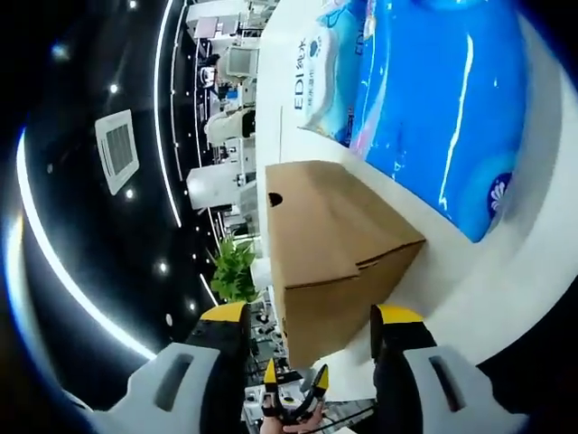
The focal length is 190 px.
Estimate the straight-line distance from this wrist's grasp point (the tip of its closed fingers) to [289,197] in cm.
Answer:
8.0

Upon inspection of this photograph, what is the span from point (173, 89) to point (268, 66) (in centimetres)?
531.7

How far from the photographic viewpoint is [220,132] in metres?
2.330

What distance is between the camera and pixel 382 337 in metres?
0.065

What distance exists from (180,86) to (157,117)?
6.603ft

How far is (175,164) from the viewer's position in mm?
4169

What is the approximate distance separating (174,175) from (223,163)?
1.849 meters

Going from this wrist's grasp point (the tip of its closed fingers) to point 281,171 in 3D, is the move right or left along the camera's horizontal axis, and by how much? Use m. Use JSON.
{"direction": "left", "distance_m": 0.034}

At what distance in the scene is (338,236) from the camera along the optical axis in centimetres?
11.9

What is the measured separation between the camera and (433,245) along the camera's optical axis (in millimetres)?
119

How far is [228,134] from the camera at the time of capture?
2380 millimetres

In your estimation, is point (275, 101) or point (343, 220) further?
point (275, 101)

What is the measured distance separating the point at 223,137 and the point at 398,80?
286.7 centimetres

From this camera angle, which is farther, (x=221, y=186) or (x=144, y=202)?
(x=221, y=186)

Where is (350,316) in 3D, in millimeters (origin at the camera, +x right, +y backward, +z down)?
(43, -155, 87)

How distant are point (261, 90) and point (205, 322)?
0.871 metres

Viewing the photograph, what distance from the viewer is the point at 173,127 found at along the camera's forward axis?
3.852 m

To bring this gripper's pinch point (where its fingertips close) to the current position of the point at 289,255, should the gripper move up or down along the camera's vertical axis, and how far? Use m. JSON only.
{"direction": "up", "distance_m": 0.036}

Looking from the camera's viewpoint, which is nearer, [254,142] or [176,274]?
[254,142]

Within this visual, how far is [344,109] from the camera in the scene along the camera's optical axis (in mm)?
119

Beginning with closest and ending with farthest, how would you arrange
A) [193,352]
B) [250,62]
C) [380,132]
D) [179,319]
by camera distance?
[193,352]
[380,132]
[250,62]
[179,319]

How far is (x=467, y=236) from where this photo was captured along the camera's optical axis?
1.98 inches

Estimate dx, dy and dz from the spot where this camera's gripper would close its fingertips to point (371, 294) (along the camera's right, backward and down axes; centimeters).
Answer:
(4.4, -1.3, 0.5)

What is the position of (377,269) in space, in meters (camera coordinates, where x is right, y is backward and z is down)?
(0.048, -0.115, 0.032)

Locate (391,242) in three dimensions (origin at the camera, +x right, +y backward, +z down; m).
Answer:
(0.059, -0.118, 0.015)

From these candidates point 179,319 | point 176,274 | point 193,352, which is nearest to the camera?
point 193,352

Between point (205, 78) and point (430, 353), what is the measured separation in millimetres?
3655
